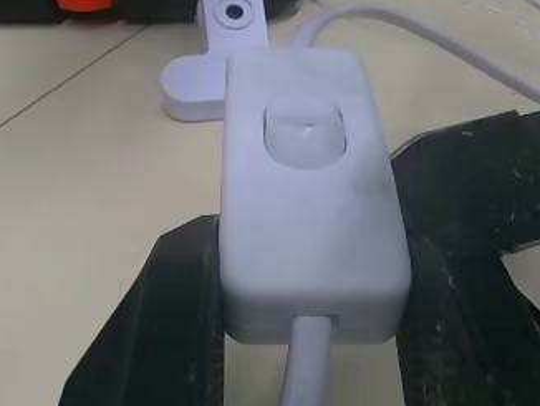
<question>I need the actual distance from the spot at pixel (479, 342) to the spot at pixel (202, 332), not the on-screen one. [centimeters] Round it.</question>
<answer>3</answer>
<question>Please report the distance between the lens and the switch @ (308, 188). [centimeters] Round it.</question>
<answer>9</answer>
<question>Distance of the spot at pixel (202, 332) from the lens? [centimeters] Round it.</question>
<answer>7</answer>
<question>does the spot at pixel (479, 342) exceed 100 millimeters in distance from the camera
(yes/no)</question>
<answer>no</answer>
